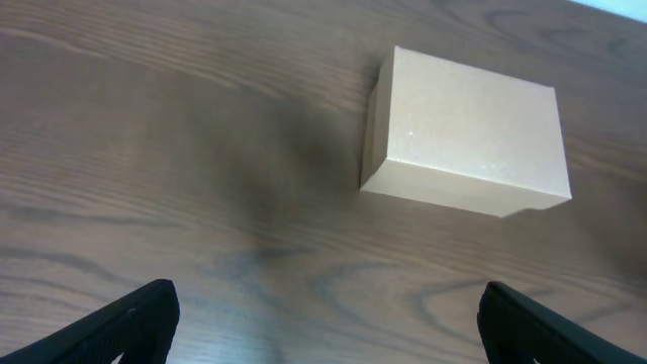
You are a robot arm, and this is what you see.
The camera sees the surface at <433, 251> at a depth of 38.9 centimetres.
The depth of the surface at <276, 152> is 39.2 centimetres.
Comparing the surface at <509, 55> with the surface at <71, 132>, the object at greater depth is the surface at <509, 55>.
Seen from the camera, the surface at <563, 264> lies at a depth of 41.7 centimetres.
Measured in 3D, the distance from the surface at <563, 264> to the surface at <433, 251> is 18.1 centimetres.
